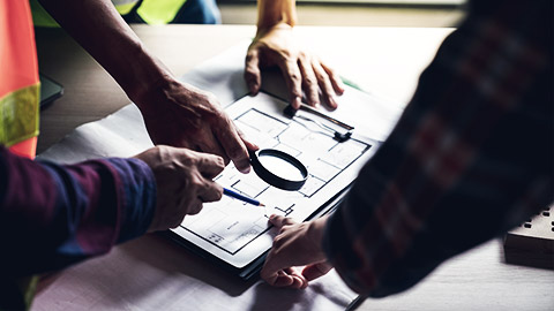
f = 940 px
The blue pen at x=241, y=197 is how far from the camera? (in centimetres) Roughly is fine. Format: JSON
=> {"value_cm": 127}
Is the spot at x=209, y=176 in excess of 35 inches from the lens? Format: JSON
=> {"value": true}
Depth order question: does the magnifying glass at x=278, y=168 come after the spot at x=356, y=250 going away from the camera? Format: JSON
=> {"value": true}
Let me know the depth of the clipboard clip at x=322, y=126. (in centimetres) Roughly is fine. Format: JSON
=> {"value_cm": 143}
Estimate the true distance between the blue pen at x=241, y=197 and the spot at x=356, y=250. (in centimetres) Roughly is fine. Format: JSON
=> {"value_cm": 28}
